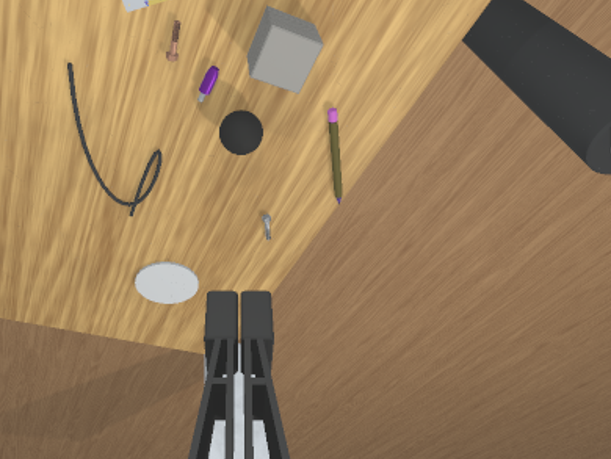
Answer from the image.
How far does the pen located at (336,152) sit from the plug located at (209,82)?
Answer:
15.4 centimeters
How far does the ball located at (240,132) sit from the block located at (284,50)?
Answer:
8.5 centimeters
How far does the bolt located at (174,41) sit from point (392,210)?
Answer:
133.4 centimeters
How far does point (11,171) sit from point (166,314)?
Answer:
30.3 centimeters
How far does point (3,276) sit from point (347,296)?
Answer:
154.3 centimeters
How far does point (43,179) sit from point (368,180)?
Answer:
118.3 centimeters
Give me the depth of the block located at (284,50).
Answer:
35.9 centimeters
